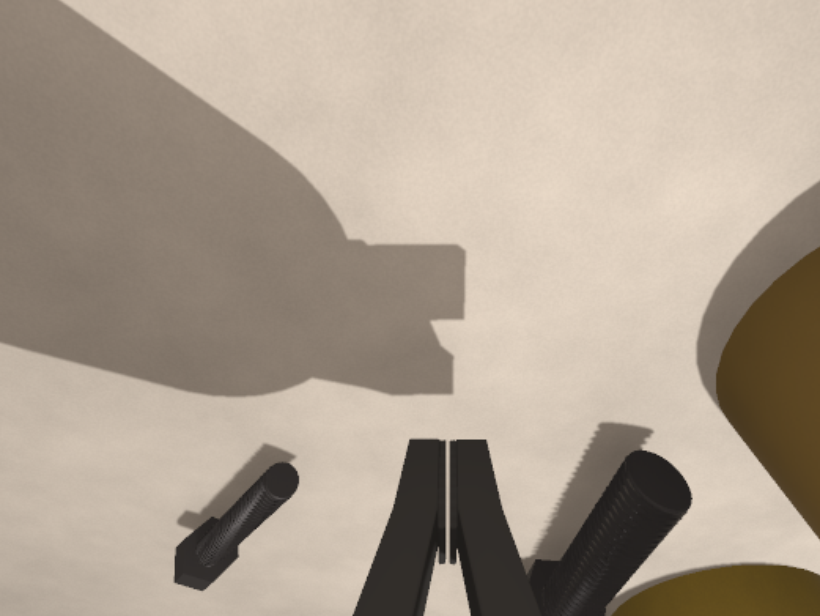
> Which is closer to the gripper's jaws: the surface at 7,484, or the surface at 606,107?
the surface at 606,107
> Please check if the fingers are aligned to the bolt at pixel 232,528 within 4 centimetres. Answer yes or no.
no
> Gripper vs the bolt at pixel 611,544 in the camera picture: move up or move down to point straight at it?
down
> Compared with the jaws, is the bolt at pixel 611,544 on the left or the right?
right
